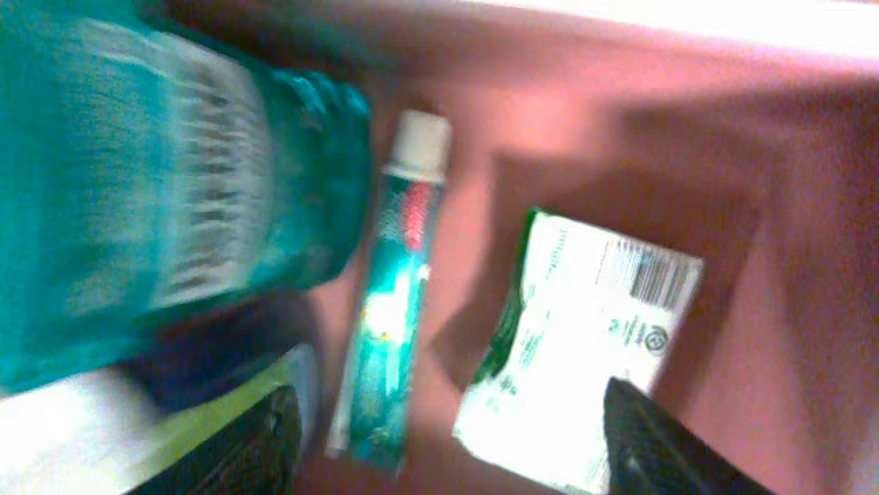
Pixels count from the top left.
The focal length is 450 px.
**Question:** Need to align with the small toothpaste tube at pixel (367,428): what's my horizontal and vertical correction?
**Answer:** Left 2.9 cm, down 7.6 cm.

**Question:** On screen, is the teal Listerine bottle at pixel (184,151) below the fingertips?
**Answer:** No.

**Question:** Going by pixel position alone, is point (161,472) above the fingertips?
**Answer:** No.

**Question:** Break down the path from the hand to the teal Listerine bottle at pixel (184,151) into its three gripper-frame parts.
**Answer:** Left 5.1 cm, up 5.1 cm, forward 1.8 cm.

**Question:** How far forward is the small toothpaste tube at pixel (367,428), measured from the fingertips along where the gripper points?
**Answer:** 6.6 cm.

